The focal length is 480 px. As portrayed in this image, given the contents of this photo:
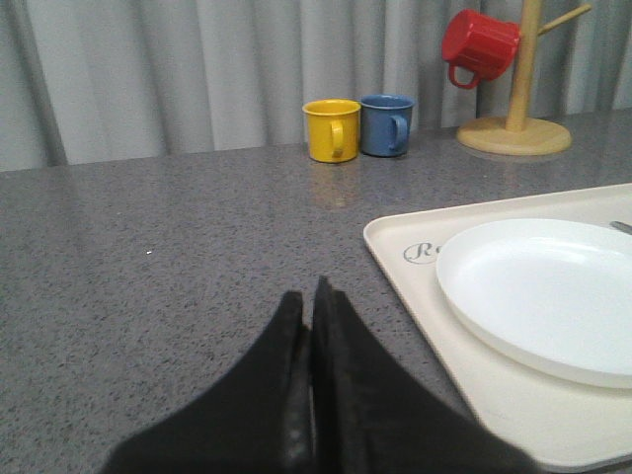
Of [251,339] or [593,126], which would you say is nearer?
[251,339]

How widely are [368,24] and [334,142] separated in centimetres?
20.2

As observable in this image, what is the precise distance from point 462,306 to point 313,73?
1.474ft

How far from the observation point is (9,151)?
2.139 feet

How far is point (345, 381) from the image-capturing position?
0.255ft

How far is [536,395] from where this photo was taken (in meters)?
0.28

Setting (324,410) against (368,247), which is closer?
(324,410)

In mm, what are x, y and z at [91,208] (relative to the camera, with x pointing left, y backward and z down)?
(249, -538, -7)

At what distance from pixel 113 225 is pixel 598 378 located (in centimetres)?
43.6

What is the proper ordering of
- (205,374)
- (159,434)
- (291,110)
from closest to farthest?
(159,434), (205,374), (291,110)

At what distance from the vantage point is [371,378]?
0.256ft

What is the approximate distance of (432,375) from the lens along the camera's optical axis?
11.57 inches

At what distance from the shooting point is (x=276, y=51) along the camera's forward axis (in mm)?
680

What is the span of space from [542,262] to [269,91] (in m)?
0.45

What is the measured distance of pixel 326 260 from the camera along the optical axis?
1.376 ft

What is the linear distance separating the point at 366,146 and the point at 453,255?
30.2cm

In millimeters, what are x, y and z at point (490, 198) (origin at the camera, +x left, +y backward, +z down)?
(-186, -522, -17)

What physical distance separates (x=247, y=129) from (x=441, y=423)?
2.188 feet

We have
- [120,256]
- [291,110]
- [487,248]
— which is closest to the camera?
[487,248]

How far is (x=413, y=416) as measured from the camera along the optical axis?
0.07 m

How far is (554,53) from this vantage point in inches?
30.06

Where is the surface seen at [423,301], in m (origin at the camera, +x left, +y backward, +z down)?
(-0.078, -0.357, 0.064)
